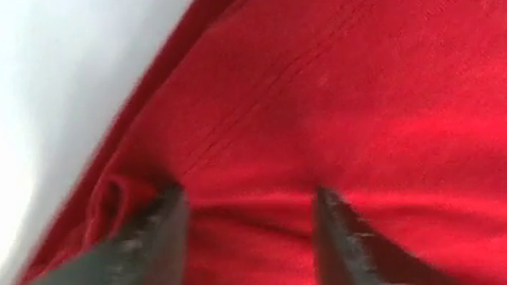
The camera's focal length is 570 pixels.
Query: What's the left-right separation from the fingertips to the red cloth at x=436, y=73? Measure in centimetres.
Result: Right: 4.9 centimetres.
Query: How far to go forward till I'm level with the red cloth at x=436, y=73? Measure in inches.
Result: About 0.8 inches.
